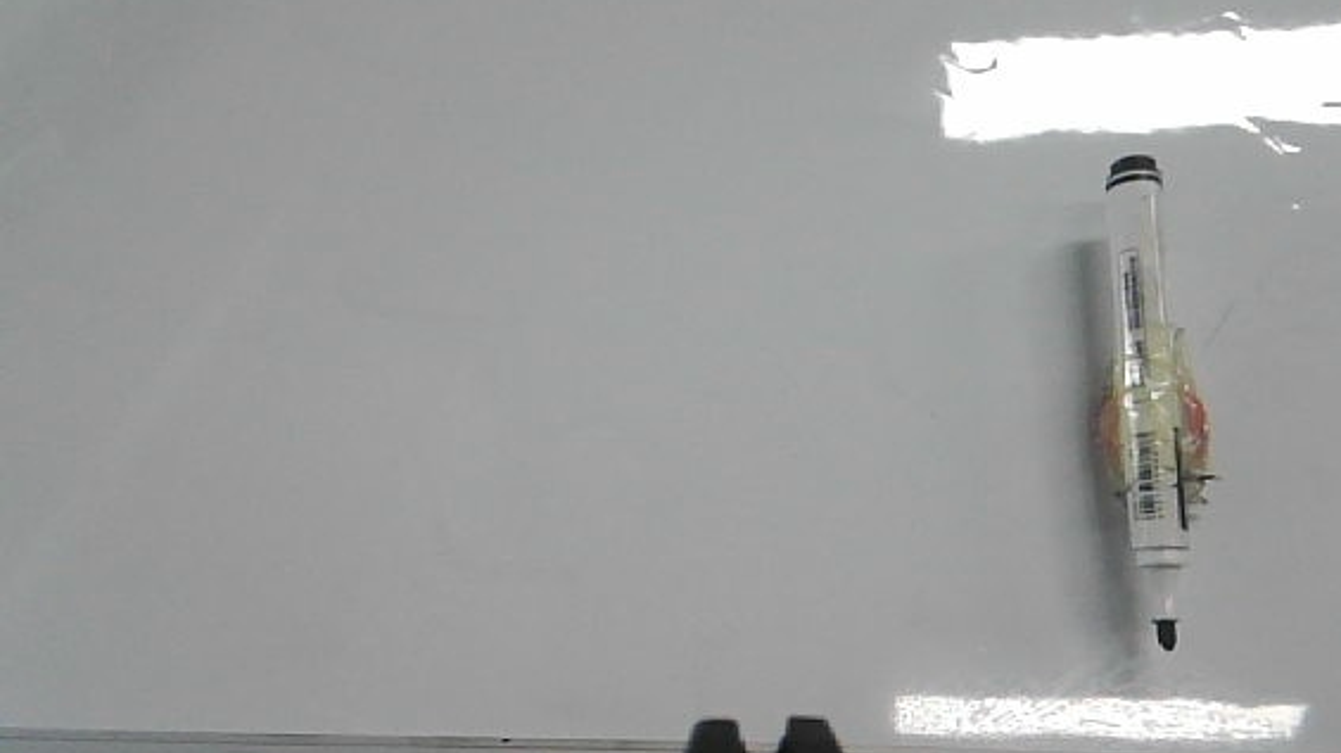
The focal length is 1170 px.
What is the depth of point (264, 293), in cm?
36.4
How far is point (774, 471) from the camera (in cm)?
34.1
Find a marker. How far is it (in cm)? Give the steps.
Position in the image: (1152, 409)
Edge pixels: (1133, 155), (1171, 650)
Apparent size = sqrt((1171 - 1133)**2 + (650 - 155)**2) = 496 px
Actual size ~ 13.8 cm
Depth = focal length * actual size / apparent size = 1170 * 13.8 / 496 = 32.6 cm
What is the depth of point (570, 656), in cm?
32.8
